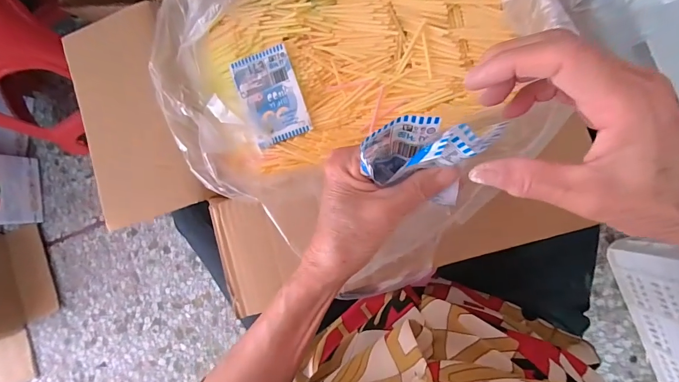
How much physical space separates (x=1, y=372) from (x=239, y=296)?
1.498 metres

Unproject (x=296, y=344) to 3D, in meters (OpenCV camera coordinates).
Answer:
(-0.035, 0.123, 0.283)

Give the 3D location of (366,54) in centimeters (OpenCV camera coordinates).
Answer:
(3.0, -15.9, 42.4)

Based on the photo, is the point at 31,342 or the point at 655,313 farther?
the point at 31,342

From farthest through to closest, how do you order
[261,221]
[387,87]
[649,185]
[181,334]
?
[181,334]
[387,87]
[261,221]
[649,185]

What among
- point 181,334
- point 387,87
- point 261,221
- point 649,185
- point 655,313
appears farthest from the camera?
point 181,334

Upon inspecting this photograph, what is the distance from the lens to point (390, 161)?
24.6 cm

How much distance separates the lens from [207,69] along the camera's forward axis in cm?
39.6

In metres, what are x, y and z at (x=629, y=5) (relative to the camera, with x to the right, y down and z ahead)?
(0.245, -0.157, 0.320)

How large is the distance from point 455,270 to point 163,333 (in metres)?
1.010

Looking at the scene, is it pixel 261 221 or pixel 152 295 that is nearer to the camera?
pixel 261 221

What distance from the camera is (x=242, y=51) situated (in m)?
0.430

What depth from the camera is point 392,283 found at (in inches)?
13.96

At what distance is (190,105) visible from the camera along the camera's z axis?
0.379m

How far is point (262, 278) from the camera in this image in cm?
37.8

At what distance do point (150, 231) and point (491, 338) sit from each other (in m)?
1.114

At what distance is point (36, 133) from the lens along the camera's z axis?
3.627 feet

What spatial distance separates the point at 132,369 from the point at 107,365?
0.097 meters

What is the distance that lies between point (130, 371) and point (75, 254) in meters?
0.425

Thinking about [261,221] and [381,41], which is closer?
[261,221]

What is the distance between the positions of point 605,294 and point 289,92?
3.348ft

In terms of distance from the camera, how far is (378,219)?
0.782 ft

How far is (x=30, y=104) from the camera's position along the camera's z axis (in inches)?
46.26
